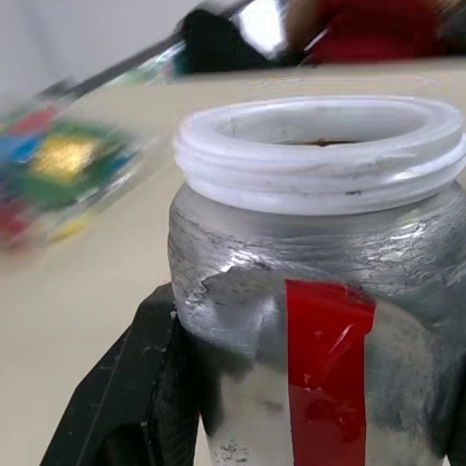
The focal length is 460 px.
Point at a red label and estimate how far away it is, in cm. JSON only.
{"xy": [328, 367], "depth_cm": 6.1}
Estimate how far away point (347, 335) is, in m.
0.059
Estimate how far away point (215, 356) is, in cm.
6.9
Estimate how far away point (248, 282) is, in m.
0.062
